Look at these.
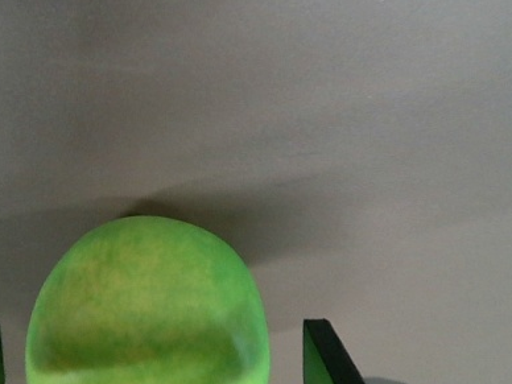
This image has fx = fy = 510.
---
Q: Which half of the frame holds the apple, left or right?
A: Left.
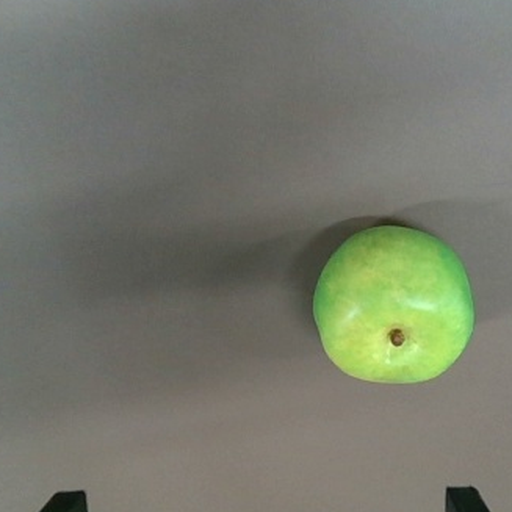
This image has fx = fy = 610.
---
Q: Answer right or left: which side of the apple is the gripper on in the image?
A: Left.
